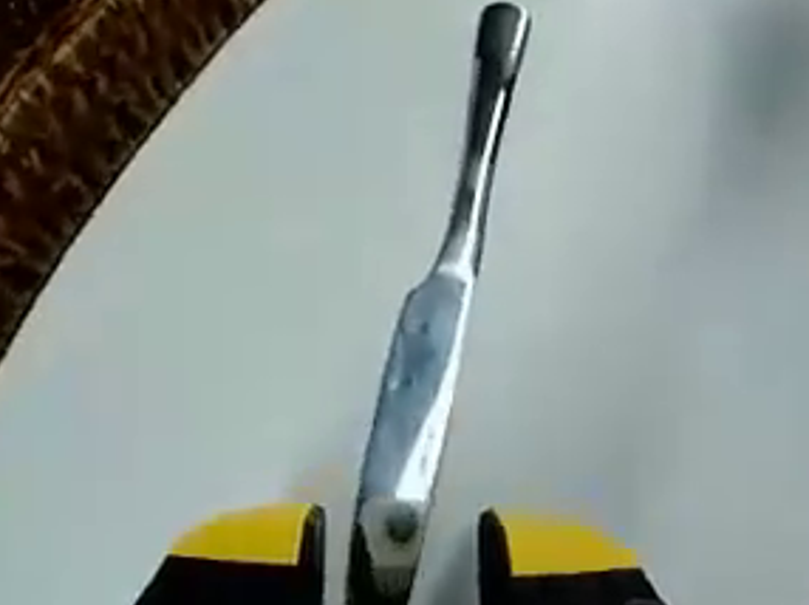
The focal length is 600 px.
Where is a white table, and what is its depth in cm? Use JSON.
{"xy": [660, 108], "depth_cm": 19.9}
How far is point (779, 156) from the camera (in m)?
0.191
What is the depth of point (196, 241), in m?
0.166
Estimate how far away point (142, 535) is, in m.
0.124
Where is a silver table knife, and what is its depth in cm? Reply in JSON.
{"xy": [434, 292], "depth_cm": 16.0}
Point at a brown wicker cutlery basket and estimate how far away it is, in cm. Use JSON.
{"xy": [38, 24], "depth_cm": 20.3}
